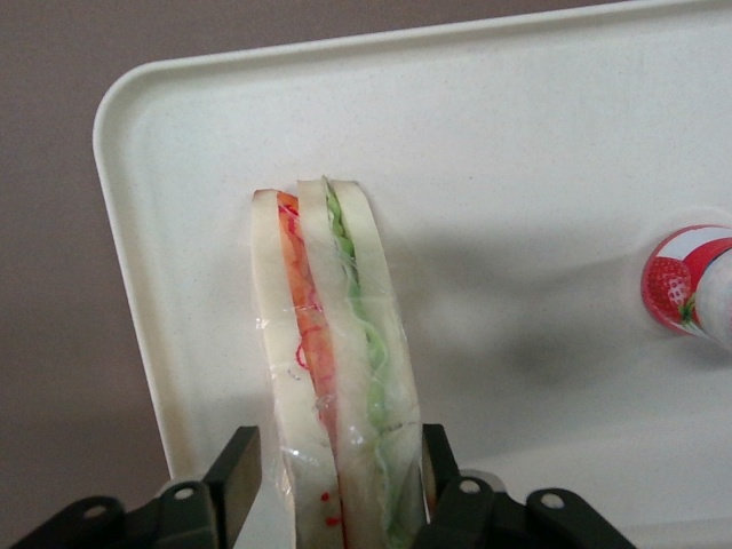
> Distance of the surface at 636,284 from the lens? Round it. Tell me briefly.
Depth: 0.21 metres.
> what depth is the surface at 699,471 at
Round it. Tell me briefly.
Approximately 0.22 metres.
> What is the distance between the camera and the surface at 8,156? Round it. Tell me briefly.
Roughly 0.20 metres from the viewpoint.
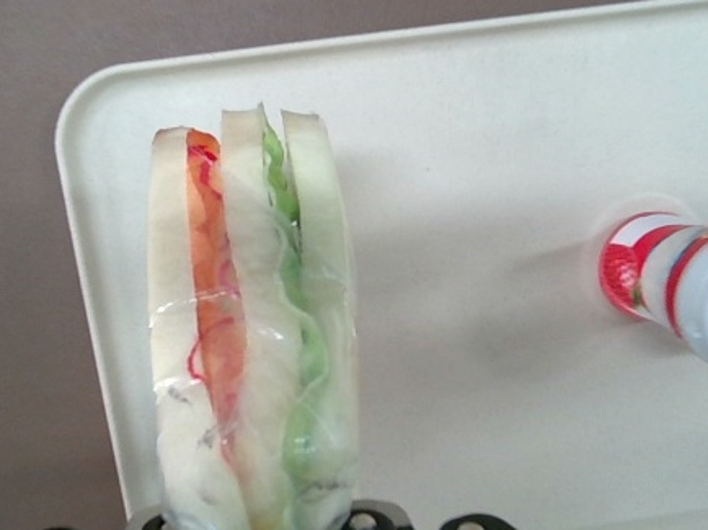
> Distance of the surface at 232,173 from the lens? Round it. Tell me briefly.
Depth: 0.14 metres.
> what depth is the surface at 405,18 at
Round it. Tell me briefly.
Approximately 0.27 metres.
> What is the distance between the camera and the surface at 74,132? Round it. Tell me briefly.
Roughly 0.26 metres from the viewpoint.
